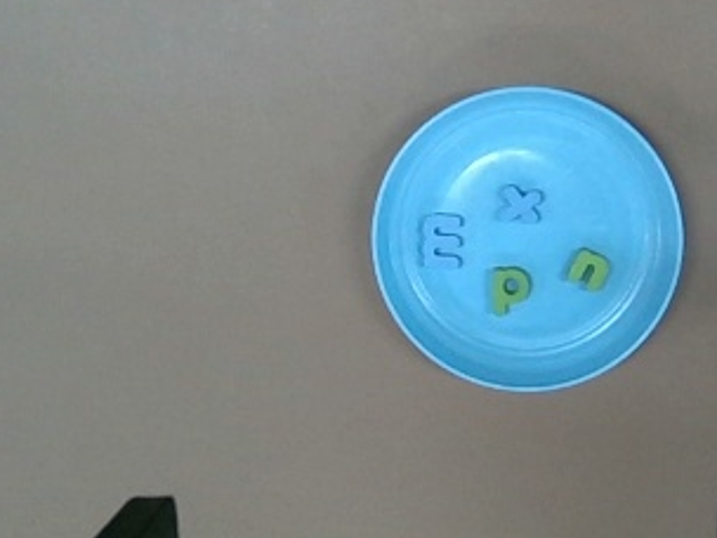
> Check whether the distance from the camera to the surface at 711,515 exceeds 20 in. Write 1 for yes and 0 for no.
1
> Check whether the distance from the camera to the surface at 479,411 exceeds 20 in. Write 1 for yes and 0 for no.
1
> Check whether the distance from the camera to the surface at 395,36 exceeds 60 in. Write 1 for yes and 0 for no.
0
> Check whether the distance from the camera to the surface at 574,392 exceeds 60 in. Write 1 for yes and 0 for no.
0
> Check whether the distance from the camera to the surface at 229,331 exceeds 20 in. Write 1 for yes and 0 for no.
1
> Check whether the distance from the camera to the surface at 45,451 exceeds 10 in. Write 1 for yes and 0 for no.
1
